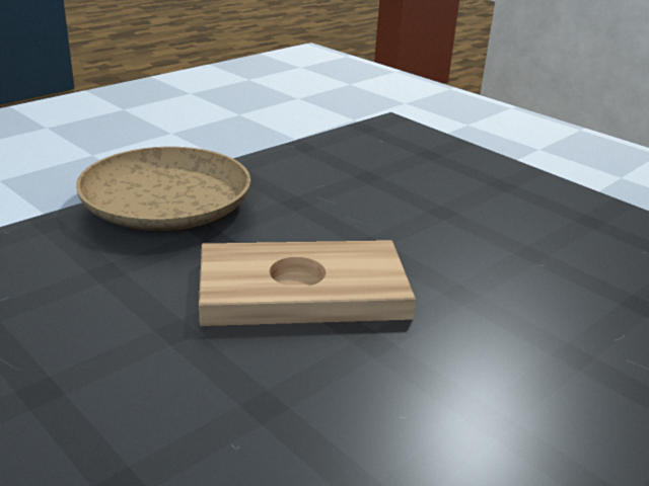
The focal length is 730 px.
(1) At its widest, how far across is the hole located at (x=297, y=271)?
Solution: roughly 0.8 in
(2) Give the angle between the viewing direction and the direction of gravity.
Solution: roughly 60 deg
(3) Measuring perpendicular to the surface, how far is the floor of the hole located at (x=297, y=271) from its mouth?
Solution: roughly 0.3 in
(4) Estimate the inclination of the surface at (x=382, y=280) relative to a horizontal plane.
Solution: roughly 0 deg
